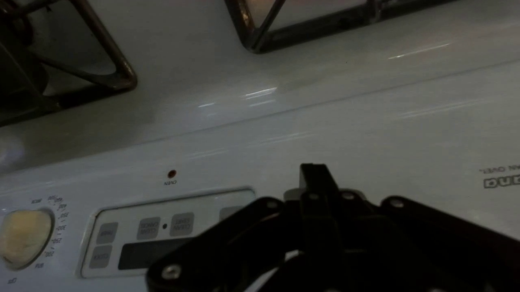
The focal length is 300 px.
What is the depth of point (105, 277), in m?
0.216
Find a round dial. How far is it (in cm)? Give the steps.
Location: (26, 227)
Edges: (26, 210), (26, 265)
Apparent size = 265 − 210 = 55 px
Physical size ≈ 4.6 cm
Depth = focal length × physical size ÷ apparent size = 300 × 4.6 ÷ 55 = 25.1 cm
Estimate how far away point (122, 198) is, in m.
0.245
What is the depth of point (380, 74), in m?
0.302
